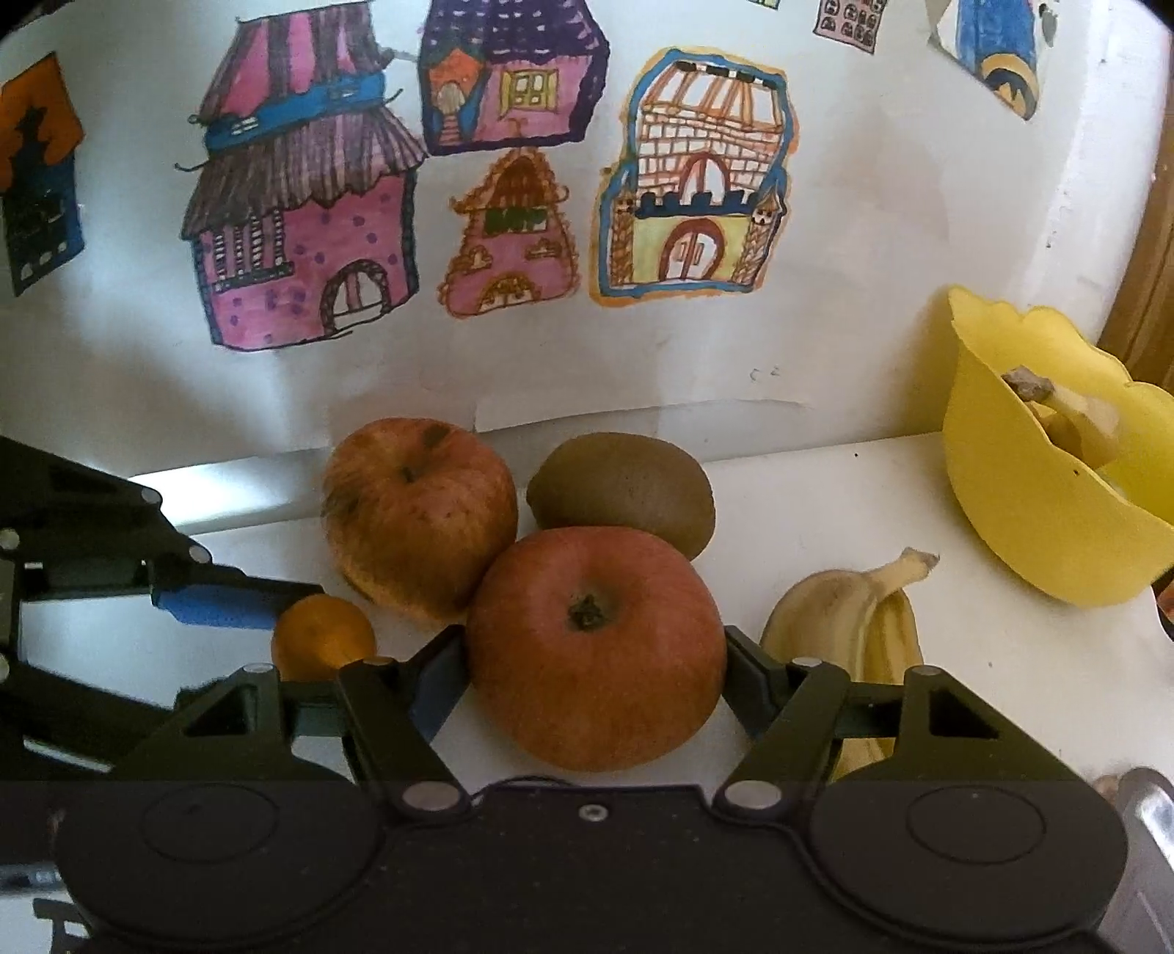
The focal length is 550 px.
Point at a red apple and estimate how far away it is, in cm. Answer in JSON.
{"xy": [596, 643], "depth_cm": 11.4}
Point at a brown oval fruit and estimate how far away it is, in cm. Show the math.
Position in the image: (637, 481)
Opposite edges: (538, 470), (714, 507)
Apparent size = √((714 - 538)² + (507 - 470)²) = 180 px
Actual size ≈ 6.0 cm
Distance = focal length · actual size / apparent size = 550 · 6.0 / 180 = 18.3 cm
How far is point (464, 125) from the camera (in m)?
0.13
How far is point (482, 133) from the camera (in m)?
0.14
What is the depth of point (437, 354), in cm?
17.9
